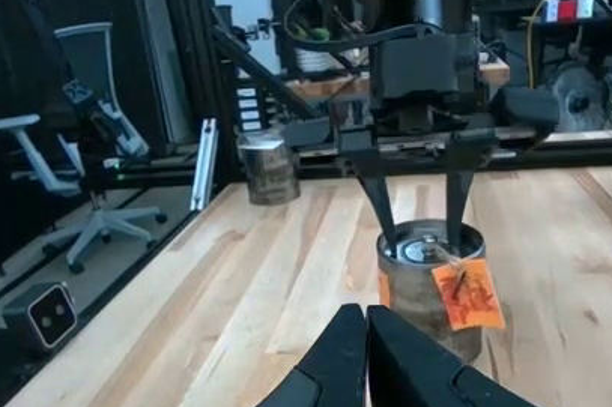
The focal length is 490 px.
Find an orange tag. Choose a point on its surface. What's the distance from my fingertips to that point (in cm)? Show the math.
Where the fingertips would meet: at (373, 330), depth ≈ 10.9 cm
Orange tag: at (465, 286), depth ≈ 31.4 cm
Forward = object depth − fingertip depth = 31.4 − 10.9 = 20.5 cm
Right of the fingertips ≈ 7.9 cm
Down from the fingertips ≈ 0.6 cm
Straight-line distance = √(forward² + right² + down²) = √(20.5² + 7.9² + 0.6²) = 22.0 cm
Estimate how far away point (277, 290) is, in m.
0.483
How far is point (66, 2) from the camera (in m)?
2.922
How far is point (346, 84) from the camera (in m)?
1.712
